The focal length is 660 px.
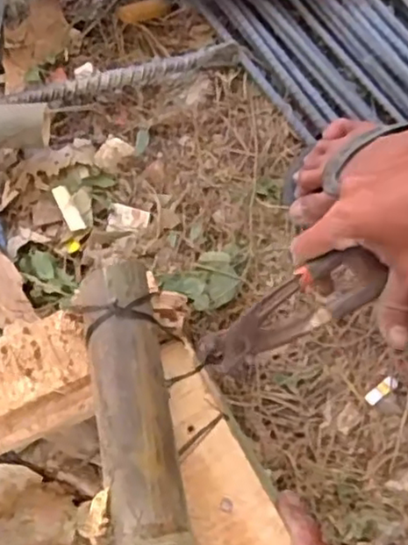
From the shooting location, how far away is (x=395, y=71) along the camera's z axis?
2.333 feet

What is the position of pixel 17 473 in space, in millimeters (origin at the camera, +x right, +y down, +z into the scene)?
(-173, 184, 620)

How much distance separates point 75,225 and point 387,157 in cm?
31.9

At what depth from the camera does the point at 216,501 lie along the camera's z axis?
0.447 meters

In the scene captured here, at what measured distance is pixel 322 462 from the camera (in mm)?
616

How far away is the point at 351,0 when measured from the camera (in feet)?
2.384

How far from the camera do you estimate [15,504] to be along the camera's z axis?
0.612 meters

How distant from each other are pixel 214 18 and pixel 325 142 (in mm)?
215

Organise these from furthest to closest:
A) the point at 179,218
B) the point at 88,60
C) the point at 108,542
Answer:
1. the point at 88,60
2. the point at 179,218
3. the point at 108,542

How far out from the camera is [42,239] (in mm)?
686

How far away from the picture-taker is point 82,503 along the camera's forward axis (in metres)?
0.606

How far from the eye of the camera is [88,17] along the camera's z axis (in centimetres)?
77.1

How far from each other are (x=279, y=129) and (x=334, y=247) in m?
0.294

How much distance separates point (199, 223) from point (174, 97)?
153 millimetres

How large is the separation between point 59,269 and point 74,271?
0.051ft

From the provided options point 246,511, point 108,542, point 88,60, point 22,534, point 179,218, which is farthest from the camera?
point 88,60

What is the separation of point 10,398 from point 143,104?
40.0 centimetres

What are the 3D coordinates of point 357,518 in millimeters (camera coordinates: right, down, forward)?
(132, 210, 602)

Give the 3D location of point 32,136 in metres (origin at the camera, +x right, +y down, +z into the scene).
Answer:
(-0.173, -0.138, 0.645)

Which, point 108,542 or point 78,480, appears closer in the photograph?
point 108,542

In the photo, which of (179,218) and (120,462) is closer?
(120,462)

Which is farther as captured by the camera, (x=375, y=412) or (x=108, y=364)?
(x=375, y=412)

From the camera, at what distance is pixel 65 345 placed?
47.2 centimetres
